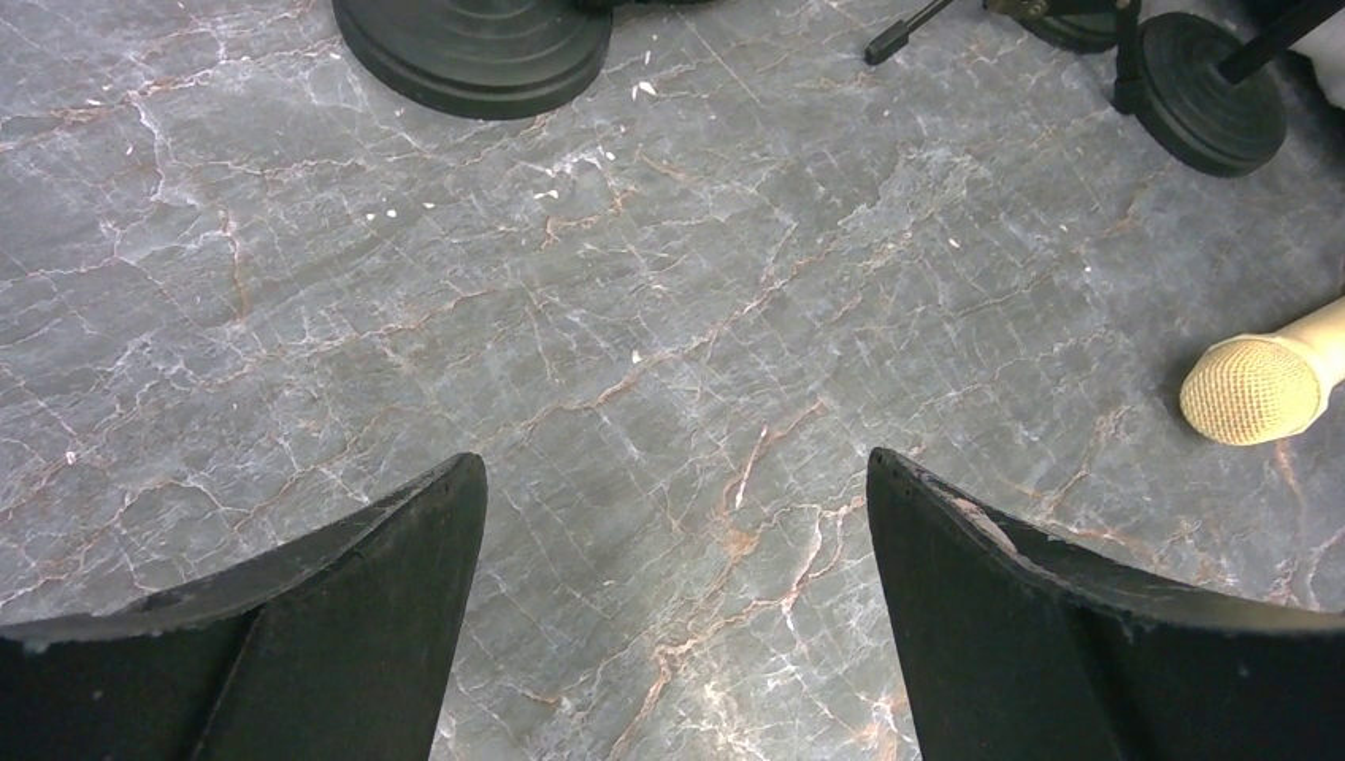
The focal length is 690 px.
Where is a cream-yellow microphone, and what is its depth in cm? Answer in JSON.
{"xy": [1263, 379], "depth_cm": 29.3}
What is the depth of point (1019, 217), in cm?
34.2
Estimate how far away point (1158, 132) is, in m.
0.39
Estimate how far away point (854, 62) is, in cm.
34.4
